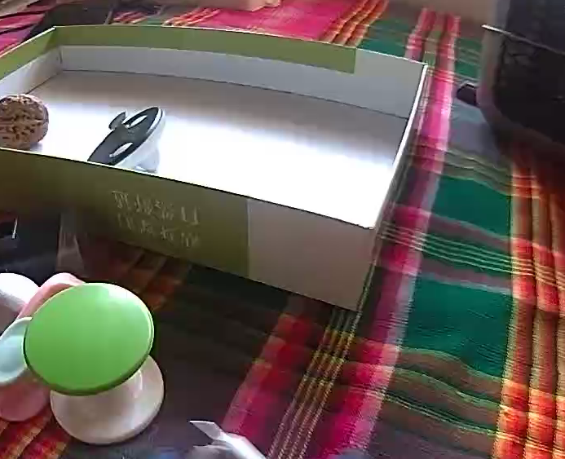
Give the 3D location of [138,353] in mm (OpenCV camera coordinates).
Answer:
(-34, 28, 111)

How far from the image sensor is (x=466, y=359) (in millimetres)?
148

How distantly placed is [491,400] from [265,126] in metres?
0.17

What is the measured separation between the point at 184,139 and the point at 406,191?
10.8cm

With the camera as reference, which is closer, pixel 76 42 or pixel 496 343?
pixel 496 343

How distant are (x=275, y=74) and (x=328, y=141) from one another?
6.2cm

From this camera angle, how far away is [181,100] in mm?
274

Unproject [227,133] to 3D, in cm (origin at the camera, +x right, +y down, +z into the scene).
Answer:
(-2.7, -4.8, 24.6)

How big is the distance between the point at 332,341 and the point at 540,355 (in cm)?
7.4

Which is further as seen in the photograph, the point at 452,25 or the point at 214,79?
the point at 452,25

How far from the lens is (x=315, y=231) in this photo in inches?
5.77

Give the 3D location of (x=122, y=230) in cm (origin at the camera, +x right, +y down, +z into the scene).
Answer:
(-5.8, -0.1, 17.7)

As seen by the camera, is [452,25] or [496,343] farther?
[452,25]

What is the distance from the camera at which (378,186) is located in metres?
0.22

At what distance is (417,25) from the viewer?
44.6 centimetres

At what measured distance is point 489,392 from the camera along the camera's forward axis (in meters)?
0.14

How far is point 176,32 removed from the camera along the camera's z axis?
28.0cm

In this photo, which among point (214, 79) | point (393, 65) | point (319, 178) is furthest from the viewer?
point (214, 79)

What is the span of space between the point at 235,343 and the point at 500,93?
202 mm

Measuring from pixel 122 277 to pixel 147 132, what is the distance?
6.4cm

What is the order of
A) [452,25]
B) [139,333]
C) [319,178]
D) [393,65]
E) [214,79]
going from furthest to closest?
[452,25] > [214,79] > [393,65] > [319,178] > [139,333]

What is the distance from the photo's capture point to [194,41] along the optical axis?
0.28 m

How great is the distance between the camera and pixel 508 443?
0.13 metres
